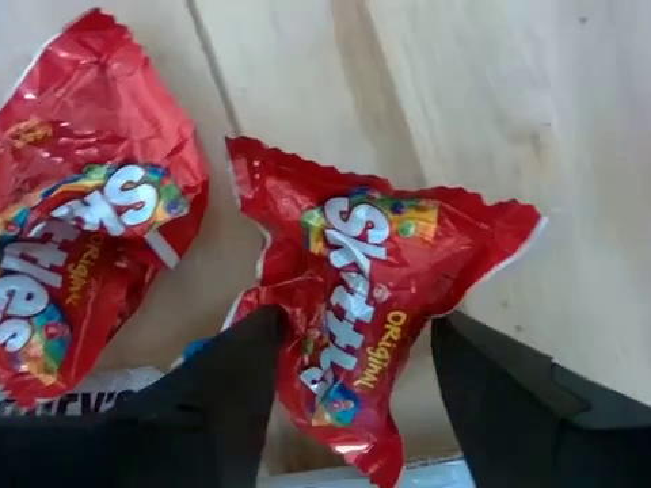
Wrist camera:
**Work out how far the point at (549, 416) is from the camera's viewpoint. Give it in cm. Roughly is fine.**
Around 6 centimetres.

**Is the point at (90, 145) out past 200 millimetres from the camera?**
no

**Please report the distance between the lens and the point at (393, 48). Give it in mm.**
Its depth is about 119 millimetres.

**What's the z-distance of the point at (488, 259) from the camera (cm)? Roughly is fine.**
The depth is 9 centimetres.

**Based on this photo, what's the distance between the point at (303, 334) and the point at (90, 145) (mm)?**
I'd say 65 millimetres.

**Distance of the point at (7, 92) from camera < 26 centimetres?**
yes

